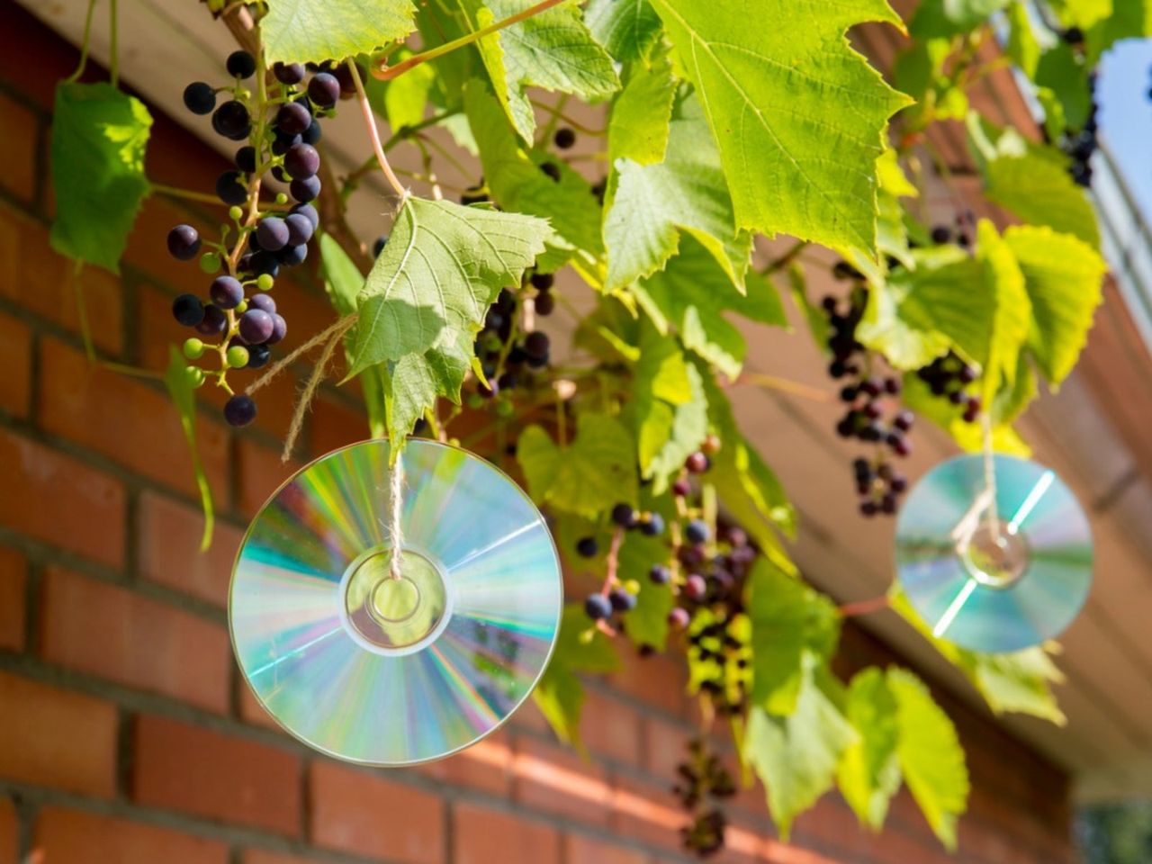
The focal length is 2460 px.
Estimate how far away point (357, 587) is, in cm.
90.7
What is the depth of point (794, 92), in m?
0.887
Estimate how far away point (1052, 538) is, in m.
1.319
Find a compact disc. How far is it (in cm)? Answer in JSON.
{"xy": [385, 621], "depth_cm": 90.6}
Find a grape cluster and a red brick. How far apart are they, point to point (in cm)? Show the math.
Grape cluster: pixel (255, 217), depth ≈ 91.0 cm
Red brick: pixel (124, 419), depth ≈ 133.9 cm
Difference across the image ≈ 14.6 cm
Depth difference = 133.9 - 91.0 = 42.9 cm
Distance = √(difference across the image² + depth difference²) = √(14.6² + 42.9²) = 45.3 cm
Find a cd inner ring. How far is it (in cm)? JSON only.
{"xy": [394, 601], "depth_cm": 90.8}
